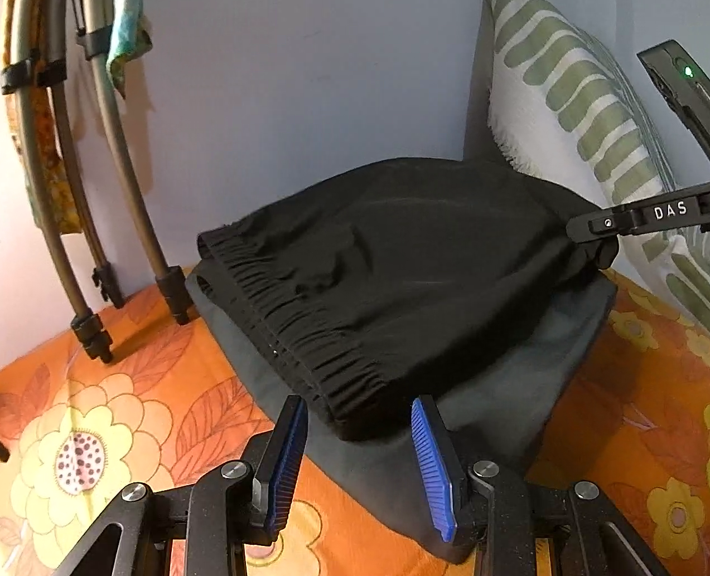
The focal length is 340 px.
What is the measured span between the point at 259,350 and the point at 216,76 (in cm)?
27.9

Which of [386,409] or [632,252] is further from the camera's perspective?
[632,252]

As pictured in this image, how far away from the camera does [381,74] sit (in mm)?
391

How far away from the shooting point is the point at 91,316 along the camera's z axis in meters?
0.215

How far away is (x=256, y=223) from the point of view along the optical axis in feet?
0.849

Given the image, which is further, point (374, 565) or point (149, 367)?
point (149, 367)

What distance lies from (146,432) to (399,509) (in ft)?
0.593

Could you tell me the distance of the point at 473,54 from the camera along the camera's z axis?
0.458 meters

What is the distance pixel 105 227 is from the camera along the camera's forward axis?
271mm

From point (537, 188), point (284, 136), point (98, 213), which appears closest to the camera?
point (537, 188)

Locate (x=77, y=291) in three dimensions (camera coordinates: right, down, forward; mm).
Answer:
(-219, -2, 204)

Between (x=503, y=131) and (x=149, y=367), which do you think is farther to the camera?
(x=503, y=131)

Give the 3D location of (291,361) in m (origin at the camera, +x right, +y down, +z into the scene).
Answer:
(-0.031, 0.036, 0.161)

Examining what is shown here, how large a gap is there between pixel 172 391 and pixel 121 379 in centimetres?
5.6

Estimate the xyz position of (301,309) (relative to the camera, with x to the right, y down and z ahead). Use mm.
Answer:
(-29, 12, 186)

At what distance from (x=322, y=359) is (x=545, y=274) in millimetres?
135

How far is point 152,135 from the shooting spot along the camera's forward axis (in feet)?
0.870

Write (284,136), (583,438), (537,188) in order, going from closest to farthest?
(583,438) → (537,188) → (284,136)

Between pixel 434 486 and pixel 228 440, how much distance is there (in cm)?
16.2

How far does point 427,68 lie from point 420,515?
531 millimetres

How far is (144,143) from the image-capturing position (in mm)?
263

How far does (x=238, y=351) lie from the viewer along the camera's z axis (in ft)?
0.670

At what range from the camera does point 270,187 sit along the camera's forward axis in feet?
1.258
